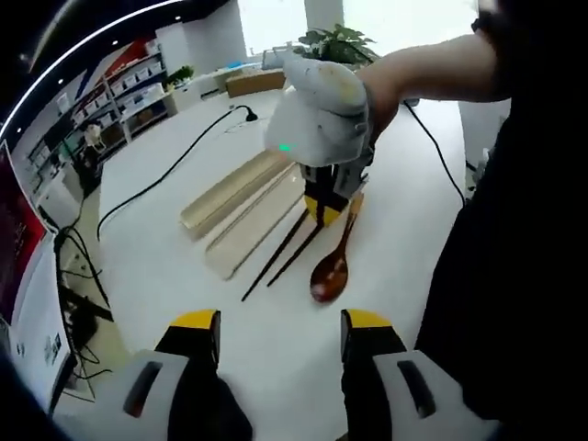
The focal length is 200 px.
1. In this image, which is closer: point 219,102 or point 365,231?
point 365,231
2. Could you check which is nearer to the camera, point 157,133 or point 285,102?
point 285,102
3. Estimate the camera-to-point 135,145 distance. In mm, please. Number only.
630
